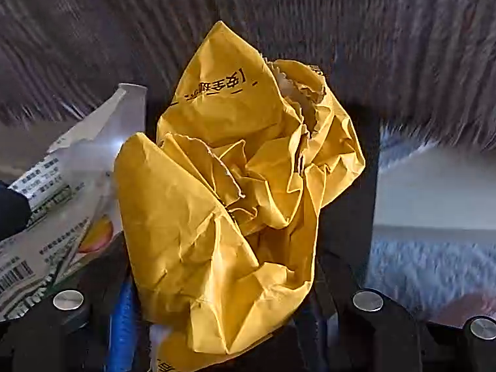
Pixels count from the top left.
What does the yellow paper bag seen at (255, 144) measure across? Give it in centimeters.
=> It's about 5.1 centimeters across.
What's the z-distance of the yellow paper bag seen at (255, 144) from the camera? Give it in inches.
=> Roughly 3.8 inches from the viewpoint.
